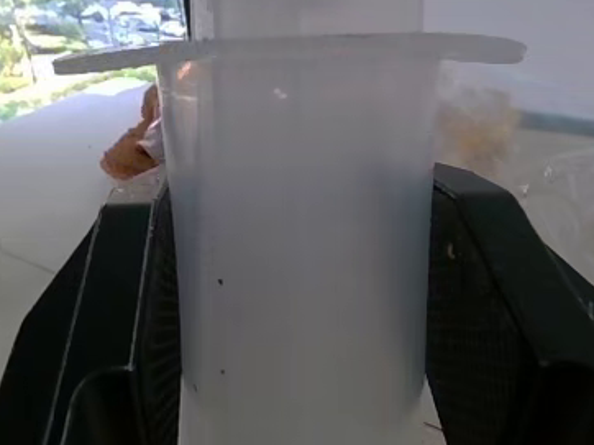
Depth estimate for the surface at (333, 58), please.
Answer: 7.3 centimetres
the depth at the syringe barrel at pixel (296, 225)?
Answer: 7.8 centimetres
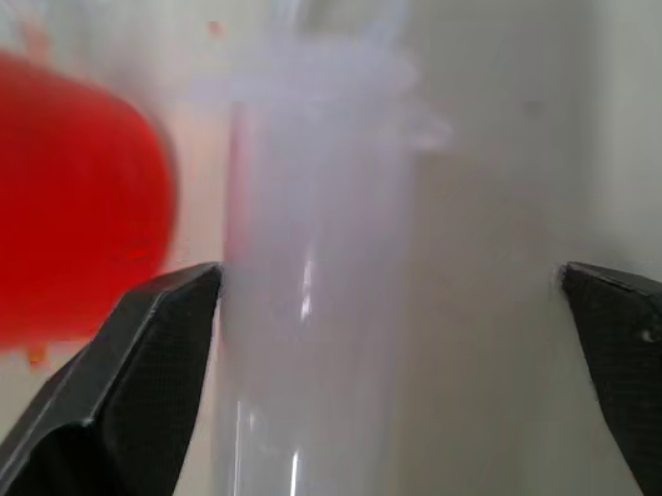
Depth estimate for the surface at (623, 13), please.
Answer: 9.3 centimetres
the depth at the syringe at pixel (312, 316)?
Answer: 9.1 centimetres
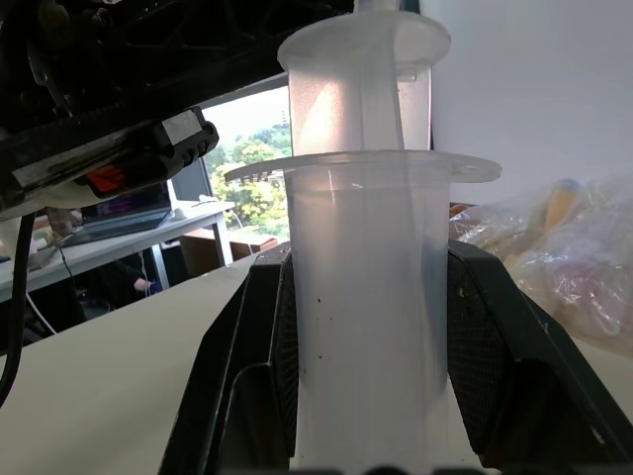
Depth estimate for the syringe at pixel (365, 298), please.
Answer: 7.7 centimetres
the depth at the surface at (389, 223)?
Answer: 7.4 centimetres
